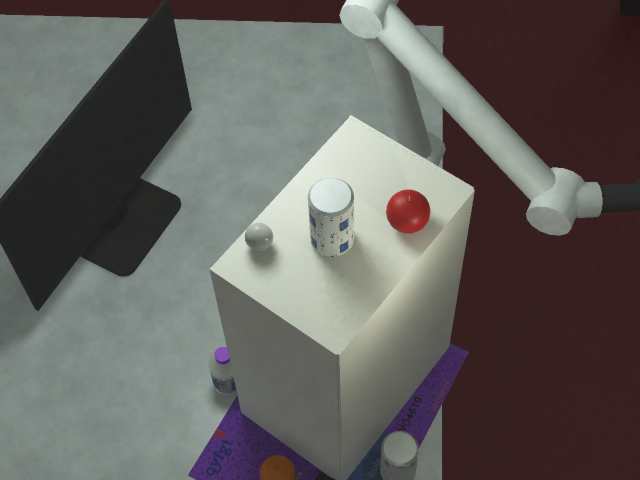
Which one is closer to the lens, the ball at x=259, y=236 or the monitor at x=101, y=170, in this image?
the ball

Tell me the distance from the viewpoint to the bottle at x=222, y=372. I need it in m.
2.11 meters

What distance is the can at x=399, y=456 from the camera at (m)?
1.99 meters

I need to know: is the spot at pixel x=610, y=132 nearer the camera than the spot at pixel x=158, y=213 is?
no

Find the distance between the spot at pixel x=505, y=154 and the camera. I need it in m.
1.91 meters

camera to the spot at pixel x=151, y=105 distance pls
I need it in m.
2.28 meters

